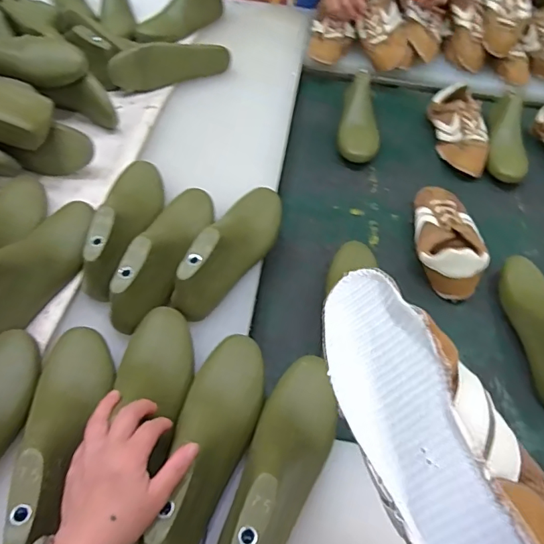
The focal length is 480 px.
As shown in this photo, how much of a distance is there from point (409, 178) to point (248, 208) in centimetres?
36.4

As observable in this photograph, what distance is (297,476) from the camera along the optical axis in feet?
1.517

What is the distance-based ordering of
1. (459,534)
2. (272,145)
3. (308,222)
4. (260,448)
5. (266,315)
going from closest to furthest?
(459,534)
(260,448)
(266,315)
(308,222)
(272,145)

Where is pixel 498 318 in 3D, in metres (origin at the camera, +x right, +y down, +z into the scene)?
(0.336, 0.069, 0.719)

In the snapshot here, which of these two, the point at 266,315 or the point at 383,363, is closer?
the point at 383,363

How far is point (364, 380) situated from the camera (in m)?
0.343

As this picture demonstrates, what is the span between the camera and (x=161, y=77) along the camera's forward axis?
3.060ft

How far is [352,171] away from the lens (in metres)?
0.907

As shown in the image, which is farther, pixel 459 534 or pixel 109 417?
pixel 109 417

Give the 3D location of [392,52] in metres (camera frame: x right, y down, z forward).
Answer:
(0.259, -0.473, 1.045)

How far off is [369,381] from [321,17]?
1.009 metres

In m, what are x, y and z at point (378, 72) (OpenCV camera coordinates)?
(0.235, -0.438, 1.065)

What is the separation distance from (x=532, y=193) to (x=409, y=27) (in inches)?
18.13

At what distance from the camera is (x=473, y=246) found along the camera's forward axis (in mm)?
729

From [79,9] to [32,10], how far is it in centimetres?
14.7

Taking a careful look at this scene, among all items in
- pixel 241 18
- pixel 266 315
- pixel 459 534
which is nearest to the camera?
pixel 459 534

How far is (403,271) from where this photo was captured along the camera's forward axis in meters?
0.768

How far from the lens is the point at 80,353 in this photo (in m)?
0.556

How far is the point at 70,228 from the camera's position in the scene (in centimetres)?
64.7

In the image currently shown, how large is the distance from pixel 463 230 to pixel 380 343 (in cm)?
47.5

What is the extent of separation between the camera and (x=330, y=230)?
2.675 ft

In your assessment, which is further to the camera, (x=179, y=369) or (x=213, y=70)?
(x=213, y=70)

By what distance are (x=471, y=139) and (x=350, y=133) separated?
0.238 m
